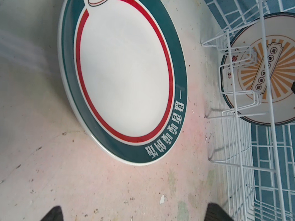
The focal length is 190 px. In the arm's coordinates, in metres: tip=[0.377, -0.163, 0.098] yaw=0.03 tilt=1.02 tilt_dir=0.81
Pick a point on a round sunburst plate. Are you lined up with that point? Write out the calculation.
Round sunburst plate: pixel (276, 72)
Going straight down, the gripper lands at: (55, 181)
Offset right in the image ≈ 0.345 m
Offset up in the image ≈ 0.141 m
Image right, in the arm's axes = (cos(yaw), sin(yaw)) = (cos(0.03), sin(0.03)) = (1.000, 0.030)
Image up, in the arm's axes = (-sin(yaw), cos(yaw)) = (-0.030, 1.000)
Move = offset right × image right + offset up × image up = 0.345 × (1.000, 0.030) + 0.141 × (-0.030, 1.000) = (0.341, 0.151) m
Goal = tip + move = (0.377, -0.163) + (0.341, 0.151) = (0.718, -0.012) m
Distance to move = √(0.341² + 0.151²) = 0.373 m
Lined up (within 0.02 m)? 0.373 ≥ 0.02, so no
